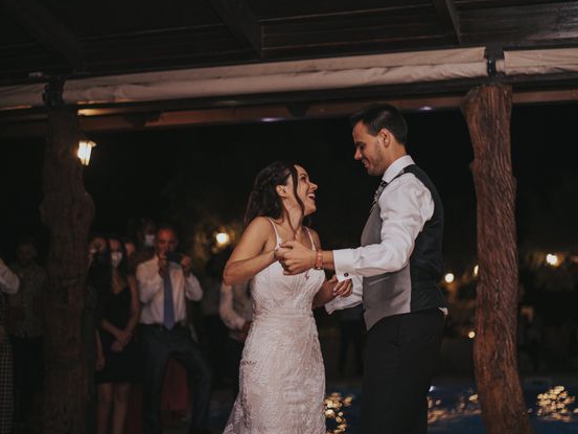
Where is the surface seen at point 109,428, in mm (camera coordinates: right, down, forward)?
(-1410, 1656, 7289)

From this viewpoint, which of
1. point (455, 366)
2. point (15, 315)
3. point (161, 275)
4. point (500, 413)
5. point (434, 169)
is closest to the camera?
point (500, 413)

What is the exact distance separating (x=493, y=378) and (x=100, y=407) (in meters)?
3.08

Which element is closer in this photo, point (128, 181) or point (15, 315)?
point (15, 315)

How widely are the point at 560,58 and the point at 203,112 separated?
128 inches

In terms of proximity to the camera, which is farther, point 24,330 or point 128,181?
point 128,181

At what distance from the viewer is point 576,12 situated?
6.48 m

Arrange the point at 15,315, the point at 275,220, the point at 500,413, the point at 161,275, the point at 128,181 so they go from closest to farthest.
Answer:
the point at 275,220 < the point at 500,413 < the point at 161,275 < the point at 15,315 < the point at 128,181

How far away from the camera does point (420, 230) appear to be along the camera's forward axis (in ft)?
12.5

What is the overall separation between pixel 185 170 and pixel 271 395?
50.9ft

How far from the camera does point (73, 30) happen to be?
7532 mm

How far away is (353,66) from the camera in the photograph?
6.75 metres

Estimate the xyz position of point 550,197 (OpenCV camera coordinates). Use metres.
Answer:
(7.82, -0.59, 27.56)

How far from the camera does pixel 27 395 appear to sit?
943cm

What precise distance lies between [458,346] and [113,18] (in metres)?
11.9

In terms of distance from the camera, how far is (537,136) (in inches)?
1116

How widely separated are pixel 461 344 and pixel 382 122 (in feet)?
46.6

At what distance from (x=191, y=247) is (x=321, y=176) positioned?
13.3 ft

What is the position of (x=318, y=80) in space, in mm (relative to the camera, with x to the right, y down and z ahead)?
(214, -1002, 6759)

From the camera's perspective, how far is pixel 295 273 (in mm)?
3738

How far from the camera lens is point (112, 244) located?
7856mm

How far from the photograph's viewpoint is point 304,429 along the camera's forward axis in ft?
14.9
